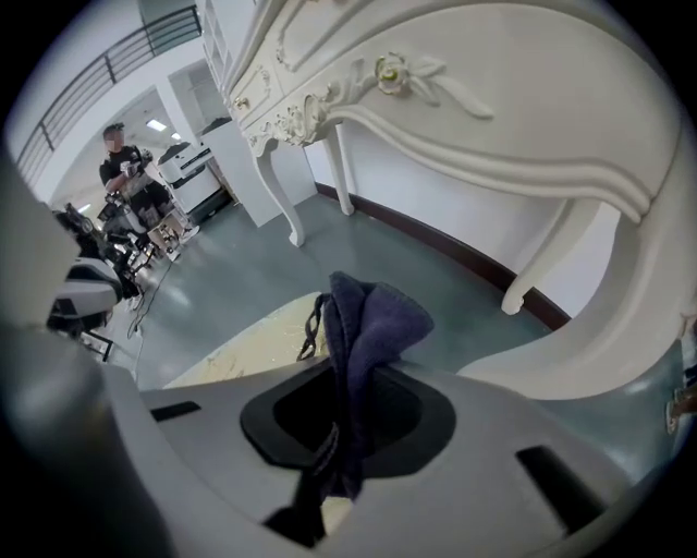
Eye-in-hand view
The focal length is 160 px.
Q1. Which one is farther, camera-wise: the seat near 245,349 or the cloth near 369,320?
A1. The seat.

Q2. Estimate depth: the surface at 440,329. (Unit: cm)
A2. Around 50.9 centimetres.

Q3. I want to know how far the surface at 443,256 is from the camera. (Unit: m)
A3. Around 0.675 metres.

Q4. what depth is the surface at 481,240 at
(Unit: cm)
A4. Around 49.7 centimetres.

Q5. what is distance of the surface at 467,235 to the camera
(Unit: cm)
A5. Around 53.8 centimetres.

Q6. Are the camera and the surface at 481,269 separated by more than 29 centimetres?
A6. Yes.

